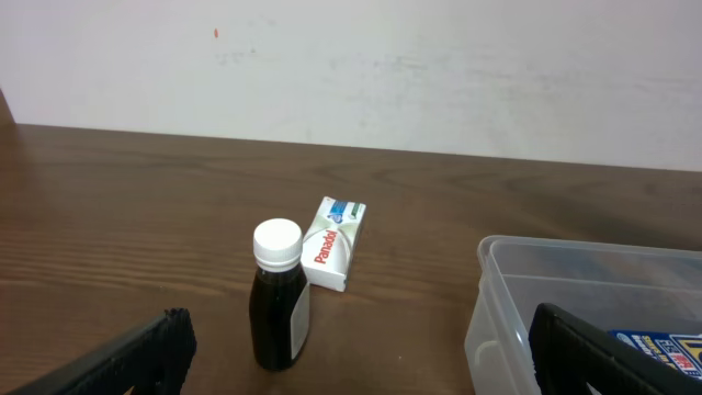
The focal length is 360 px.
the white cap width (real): 2.9 cm
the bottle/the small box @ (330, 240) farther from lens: The small box
